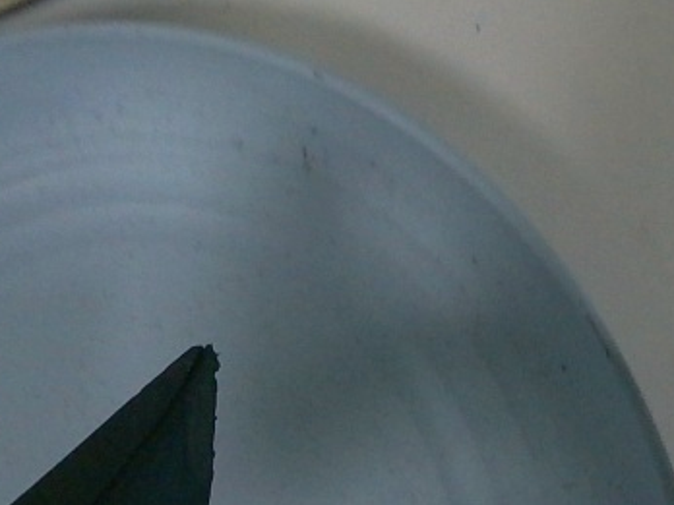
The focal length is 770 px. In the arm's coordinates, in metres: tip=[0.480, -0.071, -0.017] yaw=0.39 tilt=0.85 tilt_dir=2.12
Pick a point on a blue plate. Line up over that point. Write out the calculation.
Blue plate: at (204, 266)
Going straight down, the gripper lands at: (515, 370)
Offset right in the image ≈ -0.064 m
Offset up in the image ≈ 0.021 m
Image right, in the arm's axes = (cos(yaw), sin(yaw)) = (cos(0.39), sin(0.39)) = (0.925, 0.380)
Image up, in the arm's axes = (-sin(yaw), cos(yaw)) = (-0.380, 0.925)
Move = offset right * image right + offset up * image up = -0.064 * (0.925, 0.380) + 0.021 * (-0.380, 0.925) = (-0.067, -0.005) m
Goal = tip + move = (0.480, -0.071) + (-0.067, -0.005) = (0.413, -0.076) m
Distance to move = sqrt((-0.067)^2 + (-0.005)^2) = 0.067 m
Already lined up (within 0.02 m)? 0.067 >= 0.02, so no
